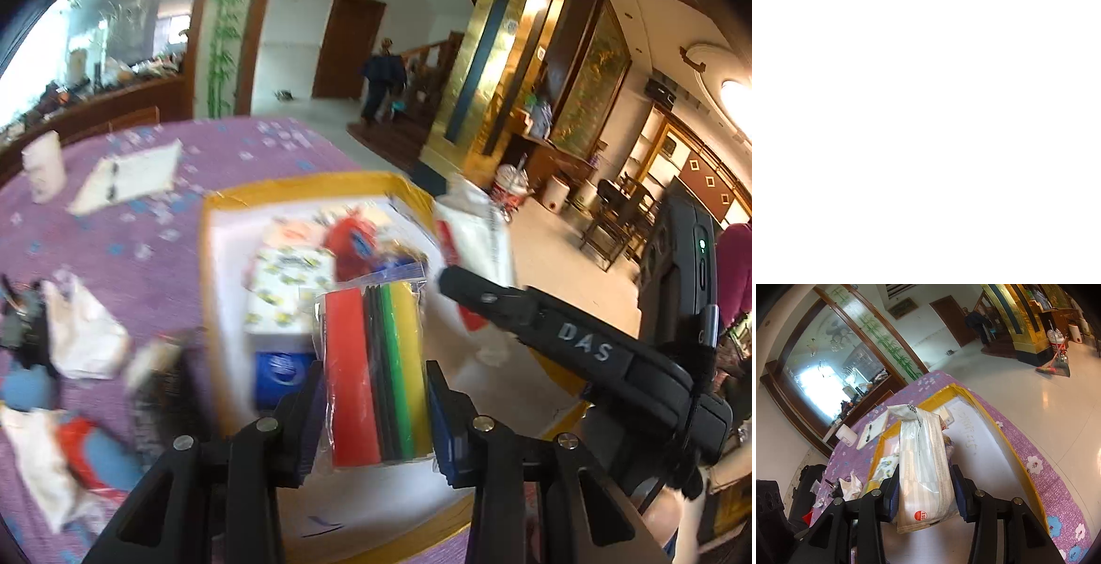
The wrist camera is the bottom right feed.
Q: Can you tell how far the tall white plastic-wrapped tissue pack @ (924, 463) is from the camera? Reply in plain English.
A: 8.9 centimeters from the camera.
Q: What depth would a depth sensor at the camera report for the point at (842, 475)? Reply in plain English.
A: I'd say 44.3 centimeters.
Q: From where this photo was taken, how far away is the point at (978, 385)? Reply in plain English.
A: Close to 172.1 centimeters.
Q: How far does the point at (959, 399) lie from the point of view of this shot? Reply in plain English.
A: 27.9 centimeters from the camera.
